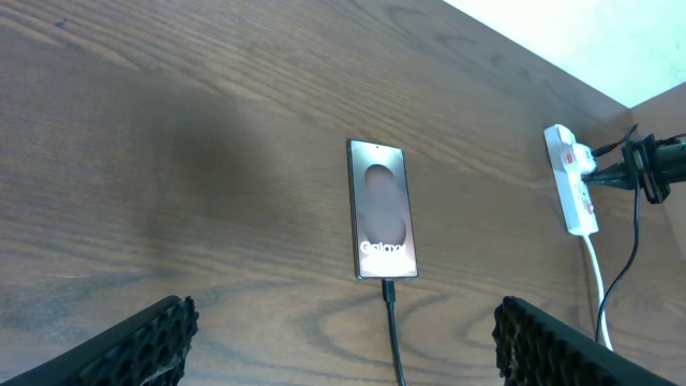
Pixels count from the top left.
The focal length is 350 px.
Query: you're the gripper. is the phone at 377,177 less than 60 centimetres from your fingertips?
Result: yes
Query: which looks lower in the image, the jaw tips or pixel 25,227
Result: the jaw tips
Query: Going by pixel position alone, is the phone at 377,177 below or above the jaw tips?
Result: above
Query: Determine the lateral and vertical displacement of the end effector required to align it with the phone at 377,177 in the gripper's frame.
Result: 3.8 centimetres to the right, then 9.1 centimetres down
